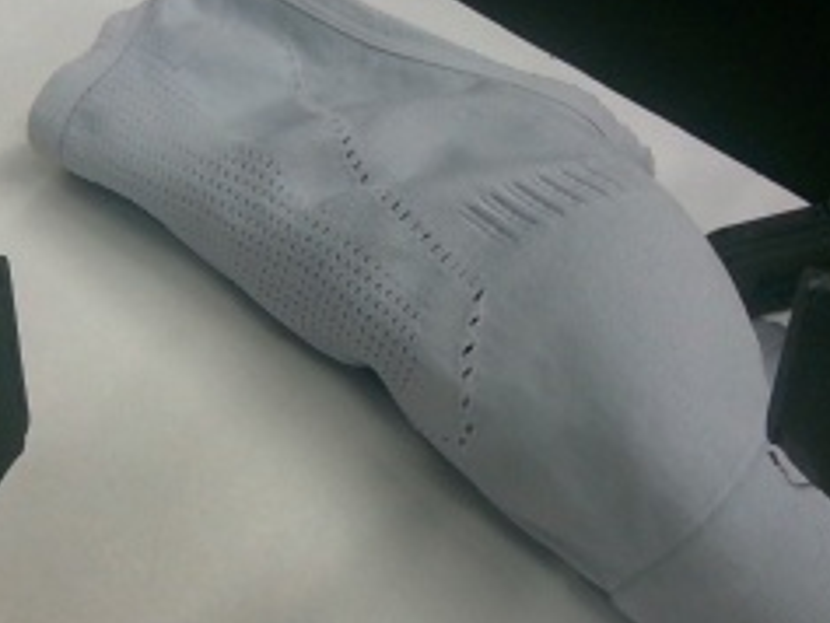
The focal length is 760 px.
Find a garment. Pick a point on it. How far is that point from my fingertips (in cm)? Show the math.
Where the fingertips would meet: pixel (390, 314), depth ≈ 11.4 cm
Garment: pixel (411, 187), depth ≈ 21.2 cm
Forward = object depth − fingertip depth = 21.2 − 11.4 = 9.8 cm
Right of the fingertips ≈ 1.4 cm
Down from the fingertips ≈ -2.9 cm
Straight-line distance = √(forward² + right² + down²) = √(9.8² + 1.4² + (-2.9)²) = 10.3 cm
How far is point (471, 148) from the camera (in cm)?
21.5
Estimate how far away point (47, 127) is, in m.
0.248
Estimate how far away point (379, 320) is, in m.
0.203
